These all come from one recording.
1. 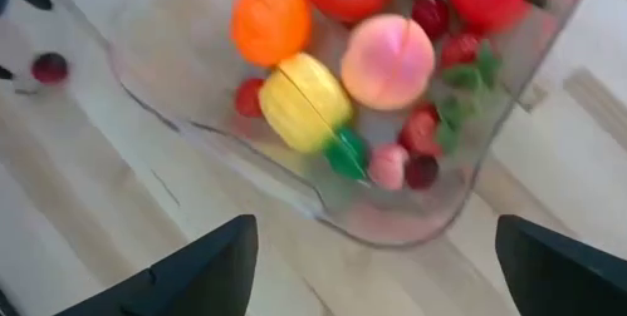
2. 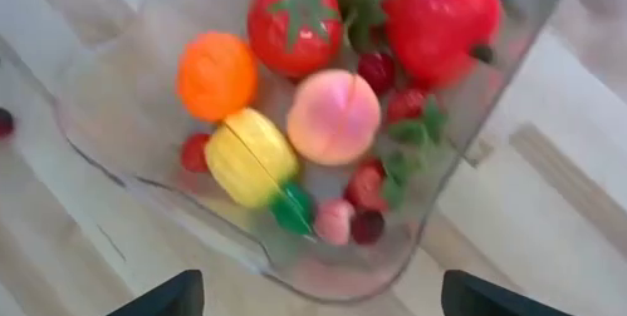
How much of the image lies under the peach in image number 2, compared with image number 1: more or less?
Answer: Less
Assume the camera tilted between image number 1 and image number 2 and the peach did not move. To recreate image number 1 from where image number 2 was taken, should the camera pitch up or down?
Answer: Down
